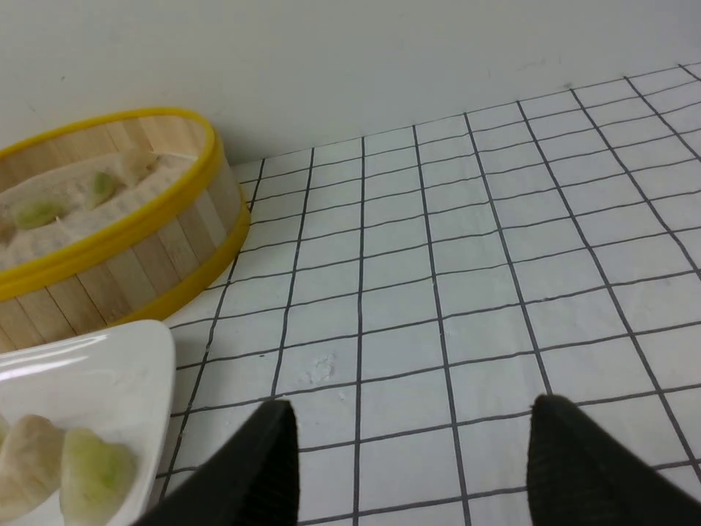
The spot at pixel (563, 429) has a depth from the camera of 3.8 inches.
The spot at pixel (110, 36) is at a depth of 21.6 inches.
In the real scene, the spot at pixel (110, 36) and the spot at pixel (556, 314) are separated by 16.6 inches, point to point.
Measured point to point, the spot at pixel (563, 429) and the spot at pixel (647, 182) are 14.8 inches apart.
As far as I can tell, the spot at pixel (556, 314) is 13.6 inches from the camera.
